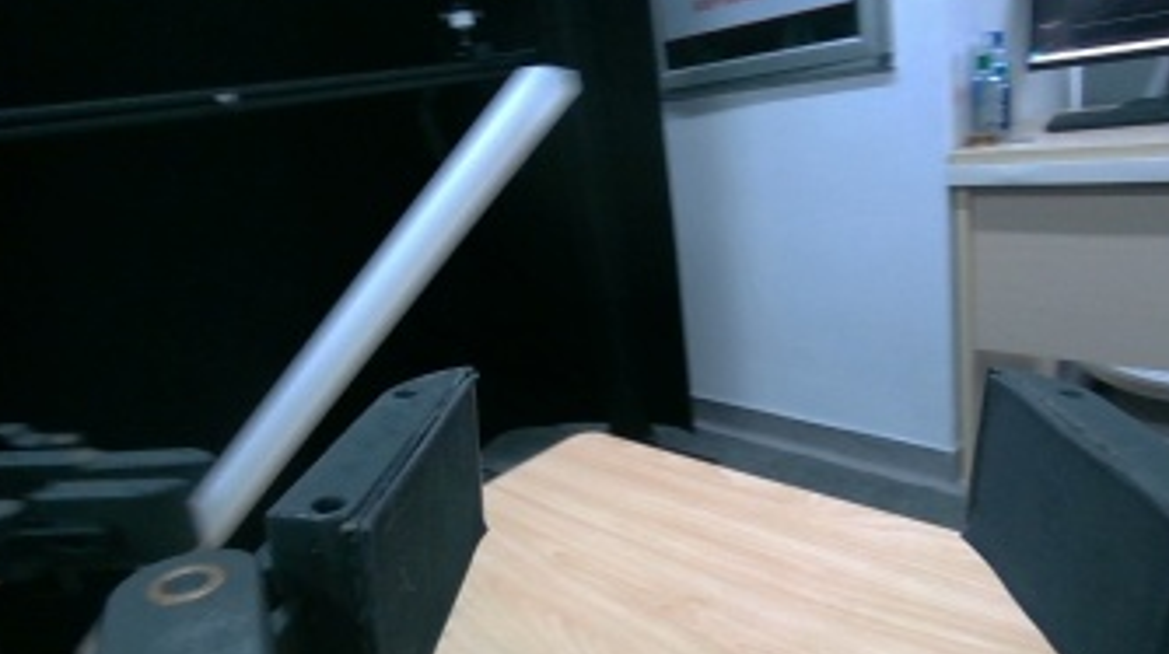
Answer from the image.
Q1. The white tube — real length?
[A] 36 cm [B] 4 cm [C] 8 cm [D] 17 cm
A1. D

Q2. How far back from the lens is the white tube?
[A] 11 cm [B] 23 cm [C] 16 cm [D] 34 cm
A2. B

